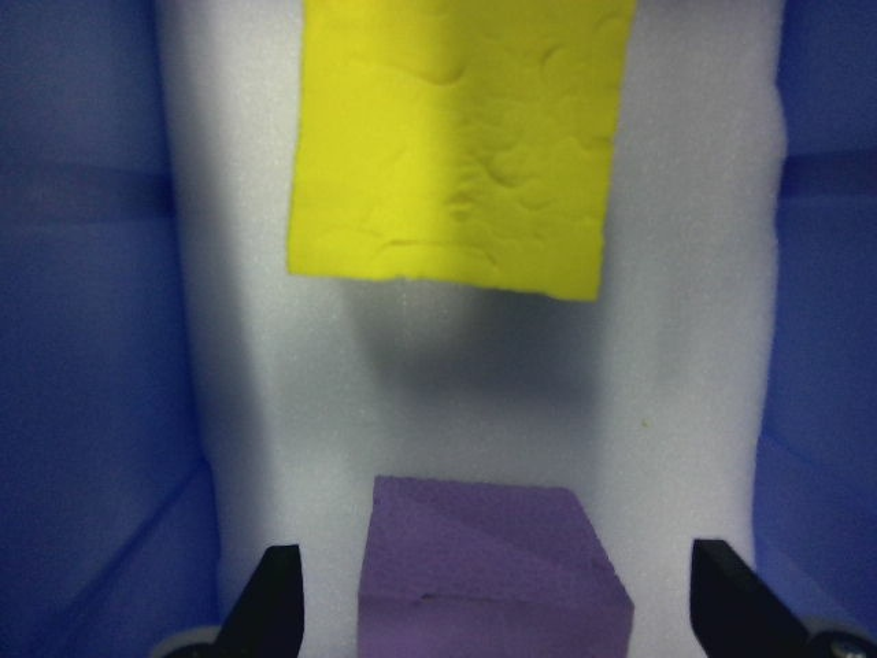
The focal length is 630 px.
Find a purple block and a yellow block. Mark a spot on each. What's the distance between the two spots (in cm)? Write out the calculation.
Purple block: at (487, 562), depth: about 15.0 cm
Yellow block: at (459, 144), depth: about 11.7 cm
Offset in the image plane: about 9.0 cm
Depth offset = 15.0 - 11.7 = 3.3 cm
Distance = sqrt(offset in the image plane^2 + depth offset^2) = sqrt(9.0^2 + 3.3^2) = 9.6 cm
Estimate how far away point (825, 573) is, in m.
0.170
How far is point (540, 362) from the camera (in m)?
0.188
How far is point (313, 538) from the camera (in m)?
0.193
